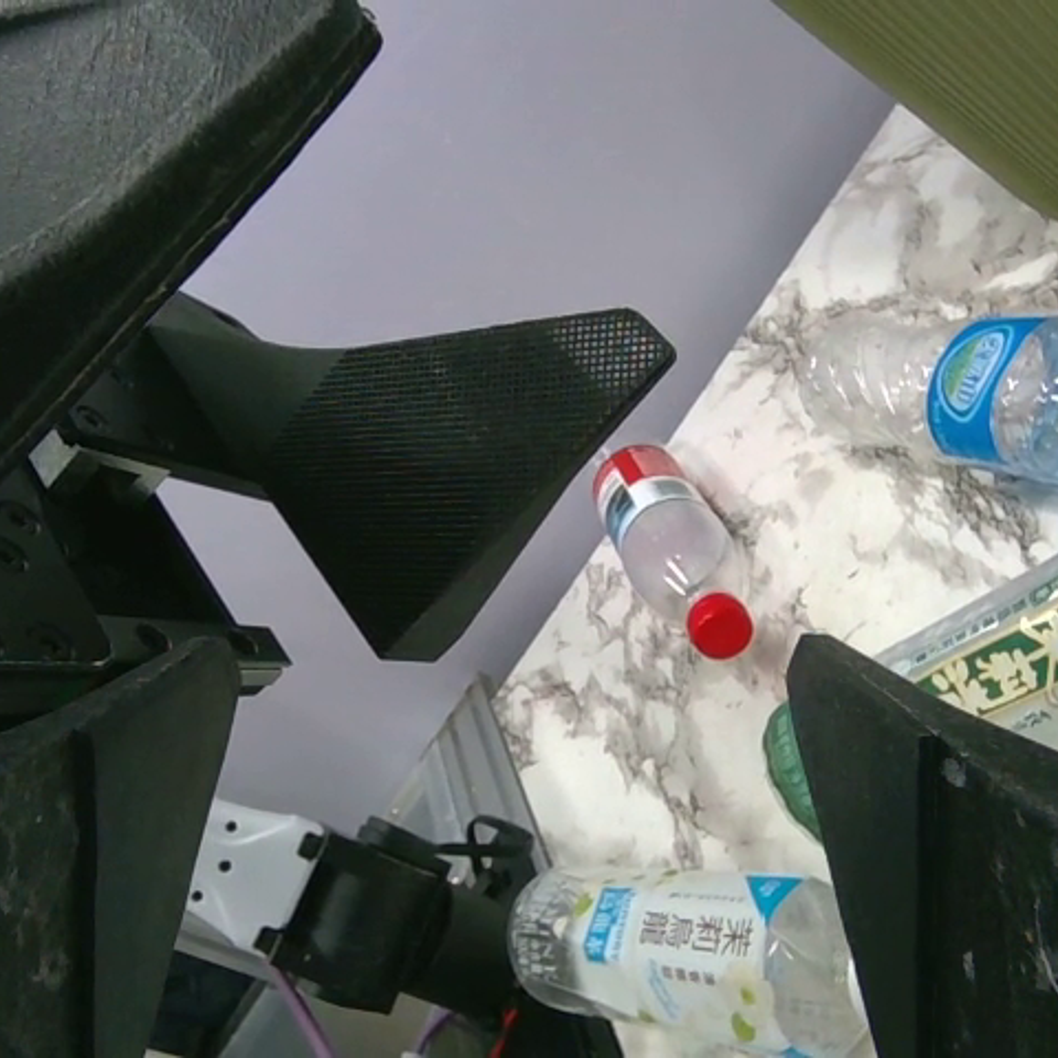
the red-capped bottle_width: 6.1 centimeters.
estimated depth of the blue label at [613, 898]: 40.3 centimeters.
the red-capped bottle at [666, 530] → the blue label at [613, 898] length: 21.8 centimeters.
